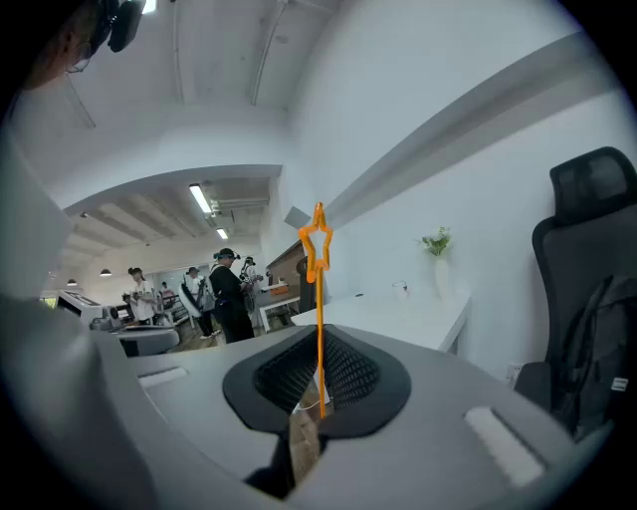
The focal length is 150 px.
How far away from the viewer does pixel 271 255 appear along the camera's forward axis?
3.874 metres

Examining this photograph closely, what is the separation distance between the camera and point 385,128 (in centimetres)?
52.8

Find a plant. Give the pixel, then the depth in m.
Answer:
(438, 268), 0.527 m

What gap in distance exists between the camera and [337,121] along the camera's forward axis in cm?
77.5

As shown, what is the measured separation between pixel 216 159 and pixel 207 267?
535.8 centimetres

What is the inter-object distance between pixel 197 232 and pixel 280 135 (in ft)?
18.076

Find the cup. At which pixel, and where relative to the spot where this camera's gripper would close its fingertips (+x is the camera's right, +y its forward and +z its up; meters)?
[401,290], offset (0.426, 0.599, -0.143)

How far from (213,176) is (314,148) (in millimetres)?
1049

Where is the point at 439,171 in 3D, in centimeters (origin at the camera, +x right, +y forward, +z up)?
(52.5, 51.2, 35.4)

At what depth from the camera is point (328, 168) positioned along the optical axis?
0.979 m

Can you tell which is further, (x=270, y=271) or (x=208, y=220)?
(x=270, y=271)

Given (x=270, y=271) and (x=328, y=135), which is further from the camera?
(x=270, y=271)

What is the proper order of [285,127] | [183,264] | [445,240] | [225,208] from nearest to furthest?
[445,240], [285,127], [225,208], [183,264]

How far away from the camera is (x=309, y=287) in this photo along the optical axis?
4.226 feet

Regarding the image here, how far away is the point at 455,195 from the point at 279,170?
4.956 feet

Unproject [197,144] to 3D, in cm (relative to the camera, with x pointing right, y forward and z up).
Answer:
(-118.9, 102.5, 104.1)

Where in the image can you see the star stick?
(318, 290)

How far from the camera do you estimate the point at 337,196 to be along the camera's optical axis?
0.960 m

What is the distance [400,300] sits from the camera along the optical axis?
2.345 ft

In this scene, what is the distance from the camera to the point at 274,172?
144.7 centimetres
